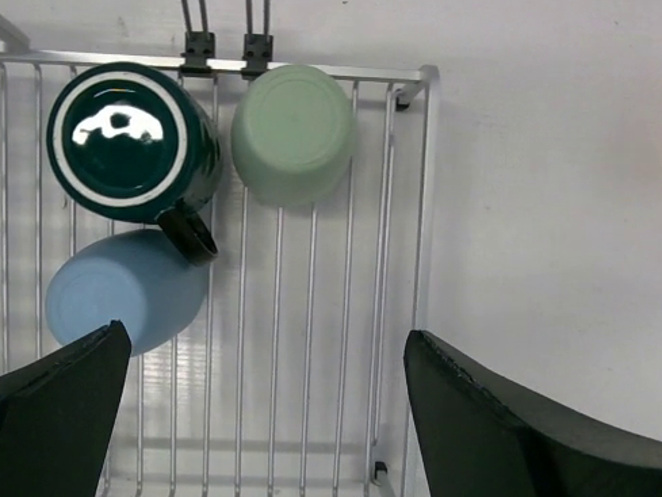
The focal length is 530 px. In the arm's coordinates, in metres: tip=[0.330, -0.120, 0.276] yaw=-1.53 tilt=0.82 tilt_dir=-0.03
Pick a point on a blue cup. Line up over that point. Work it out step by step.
Blue cup: pixel (133, 279)
Where the gripper would land: (257, 276)
Gap right in the image ≈ -0.063 m
Gap up in the image ≈ 0.009 m
Image right, in the arm's axes = (cos(yaw), sin(yaw)) = (cos(-1.53), sin(-1.53)) = (0.041, -0.999)
Image up, in the arm's axes = (-sin(yaw), cos(yaw)) = (0.999, 0.041)
Move = gap right · image right + gap up · image up = -0.063 · (0.041, -0.999) + 0.009 · (0.999, 0.041) = (0.006, 0.063) m
New position = tip + move = (0.330, -0.120) + (0.006, 0.063) = (0.336, -0.057) m
Distance to move = √(0.006² + 0.063²) = 0.063 m
Already lined up (within 0.02 m)? 0.063 ≥ 0.02, so no
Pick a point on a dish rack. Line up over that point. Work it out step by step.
Dish rack: pixel (271, 411)
Where the gripper would land: (257, 276)
Gap right in the image ≈ 0.012 m
Gap up in the image ≈ -0.108 m
Image right, in the arm's axes = (cos(yaw), sin(yaw)) = (cos(-1.53), sin(-1.53)) = (0.041, -0.999)
Image up, in the arm's axes = (-sin(yaw), cos(yaw)) = (0.999, 0.041)
Move = gap right · image right + gap up · image up = 0.012 · (0.041, -0.999) + (-0.108) · (0.999, 0.041) = (-0.107, -0.016) m
New position = tip + move = (0.330, -0.120) + (-0.107, -0.016) = (0.223, -0.136) m
Distance to move = √((-0.107)² + (-0.016)²) = 0.108 m
Already lined up (within 0.02 m)? 0.108 ≥ 0.02, so no
